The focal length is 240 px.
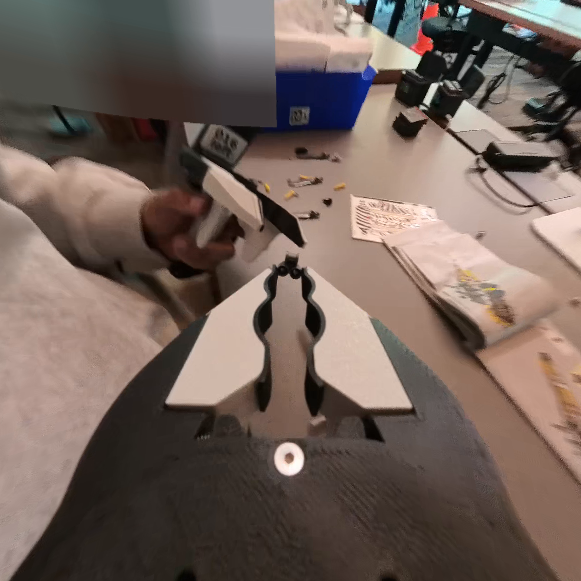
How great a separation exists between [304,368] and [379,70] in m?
0.85

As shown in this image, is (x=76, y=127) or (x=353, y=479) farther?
(x=76, y=127)

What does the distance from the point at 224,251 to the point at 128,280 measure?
151mm

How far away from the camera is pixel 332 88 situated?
458 mm

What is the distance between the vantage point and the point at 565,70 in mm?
1240

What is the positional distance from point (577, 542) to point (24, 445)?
0.41 m

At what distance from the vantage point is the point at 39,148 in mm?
1516

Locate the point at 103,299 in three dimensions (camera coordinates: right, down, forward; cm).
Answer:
(-15.4, 0.7, 20.0)

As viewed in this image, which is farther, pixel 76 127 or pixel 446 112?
pixel 76 127

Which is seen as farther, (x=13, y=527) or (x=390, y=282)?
(x=390, y=282)

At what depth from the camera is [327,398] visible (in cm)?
7.1

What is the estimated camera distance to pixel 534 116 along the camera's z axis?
2.30m

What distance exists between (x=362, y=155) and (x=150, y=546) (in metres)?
0.57

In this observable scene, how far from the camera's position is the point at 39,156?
1.48 meters

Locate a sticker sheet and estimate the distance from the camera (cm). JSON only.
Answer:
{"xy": [393, 217], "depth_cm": 39.7}

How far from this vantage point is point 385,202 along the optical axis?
41.5 cm

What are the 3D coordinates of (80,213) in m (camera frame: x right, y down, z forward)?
(-0.213, -0.078, 0.248)

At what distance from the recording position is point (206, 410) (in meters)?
0.06
